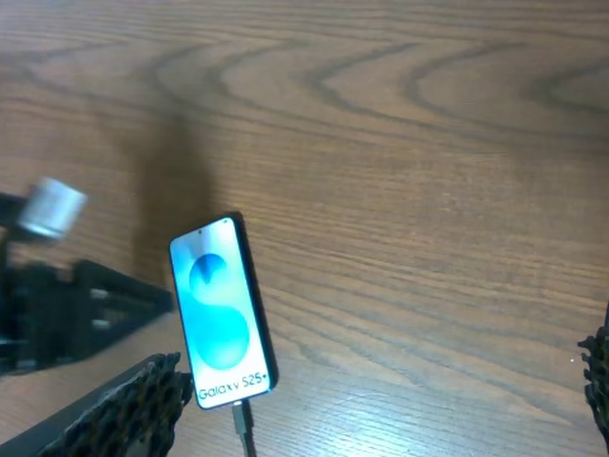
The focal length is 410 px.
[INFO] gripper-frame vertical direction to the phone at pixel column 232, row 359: Down
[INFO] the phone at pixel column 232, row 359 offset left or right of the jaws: Left by 115 mm
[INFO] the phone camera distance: 347 mm
